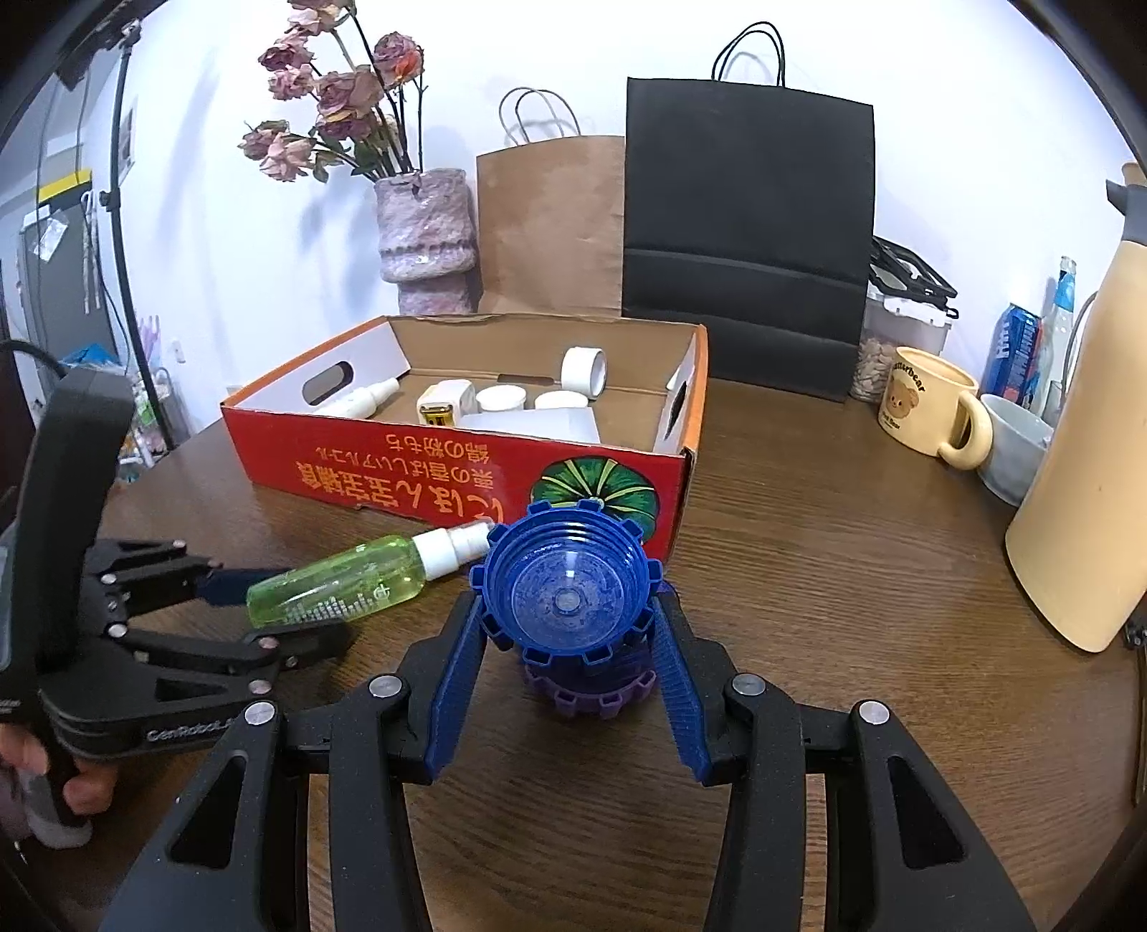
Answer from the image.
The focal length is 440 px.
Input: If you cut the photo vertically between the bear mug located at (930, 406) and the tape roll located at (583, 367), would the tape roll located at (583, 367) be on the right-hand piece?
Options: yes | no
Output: no
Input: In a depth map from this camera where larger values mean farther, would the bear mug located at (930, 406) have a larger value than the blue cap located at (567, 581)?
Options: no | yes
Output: yes
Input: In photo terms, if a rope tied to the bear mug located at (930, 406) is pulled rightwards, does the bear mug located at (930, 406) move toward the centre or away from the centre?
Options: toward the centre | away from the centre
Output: away from the centre
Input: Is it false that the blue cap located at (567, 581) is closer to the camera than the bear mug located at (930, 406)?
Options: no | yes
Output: no
